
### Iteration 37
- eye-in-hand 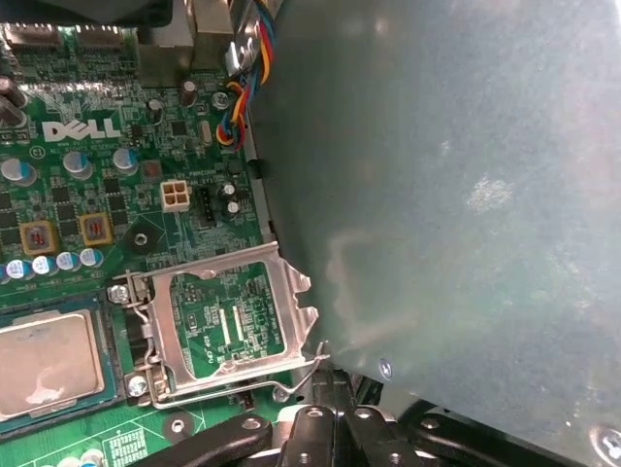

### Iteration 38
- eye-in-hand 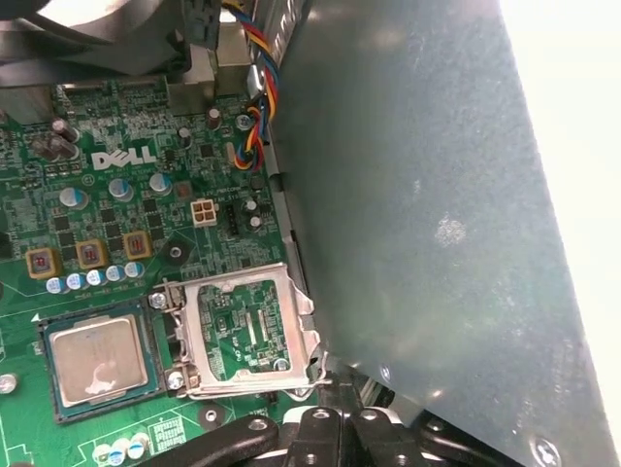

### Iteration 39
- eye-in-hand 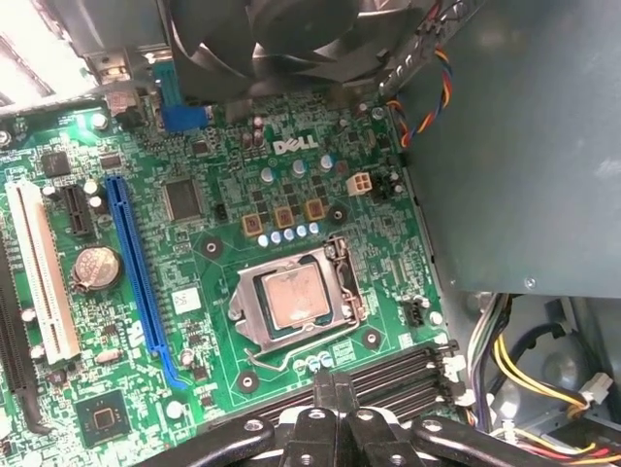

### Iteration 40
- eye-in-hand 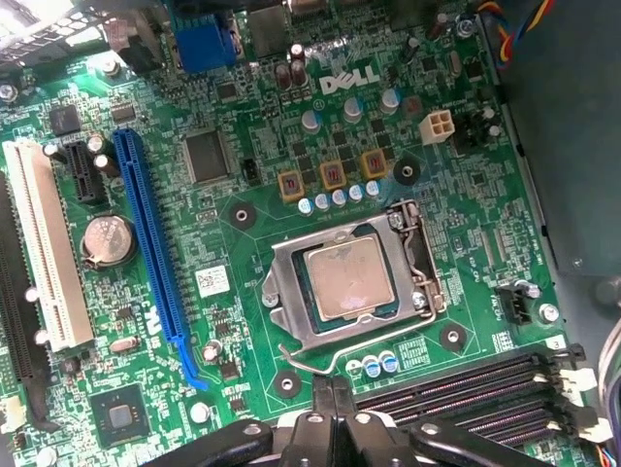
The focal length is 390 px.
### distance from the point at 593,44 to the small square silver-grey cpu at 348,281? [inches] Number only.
4.7

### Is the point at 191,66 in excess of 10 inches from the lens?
no

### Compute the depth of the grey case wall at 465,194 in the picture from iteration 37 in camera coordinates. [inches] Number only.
2.9

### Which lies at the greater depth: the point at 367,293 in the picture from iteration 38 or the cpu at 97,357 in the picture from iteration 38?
cpu at 97,357 in the picture from iteration 38

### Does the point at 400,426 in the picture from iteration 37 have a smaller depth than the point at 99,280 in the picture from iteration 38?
yes

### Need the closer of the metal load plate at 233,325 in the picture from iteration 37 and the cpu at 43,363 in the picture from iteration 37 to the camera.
cpu

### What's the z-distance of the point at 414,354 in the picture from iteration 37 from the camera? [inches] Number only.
3.9

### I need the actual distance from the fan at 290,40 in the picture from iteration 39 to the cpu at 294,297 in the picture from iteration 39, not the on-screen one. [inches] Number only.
5.0

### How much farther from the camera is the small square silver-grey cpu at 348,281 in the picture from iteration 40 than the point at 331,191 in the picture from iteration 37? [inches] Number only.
1.3

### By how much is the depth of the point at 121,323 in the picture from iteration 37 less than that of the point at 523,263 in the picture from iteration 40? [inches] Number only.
0.9

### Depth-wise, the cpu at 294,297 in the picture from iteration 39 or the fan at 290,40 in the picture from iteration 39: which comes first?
fan

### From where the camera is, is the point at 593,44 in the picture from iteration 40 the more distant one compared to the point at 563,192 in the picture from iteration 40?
no

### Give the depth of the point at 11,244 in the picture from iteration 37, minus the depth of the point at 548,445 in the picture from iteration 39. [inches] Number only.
-2.7

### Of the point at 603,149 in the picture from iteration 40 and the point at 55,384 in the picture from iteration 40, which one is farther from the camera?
point at 55,384 in the picture from iteration 40

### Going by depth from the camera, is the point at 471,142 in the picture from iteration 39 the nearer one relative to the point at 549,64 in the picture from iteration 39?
no

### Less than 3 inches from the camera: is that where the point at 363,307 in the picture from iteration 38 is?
no

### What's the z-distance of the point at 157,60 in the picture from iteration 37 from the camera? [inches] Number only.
5.8

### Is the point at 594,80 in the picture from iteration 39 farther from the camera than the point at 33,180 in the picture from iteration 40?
no

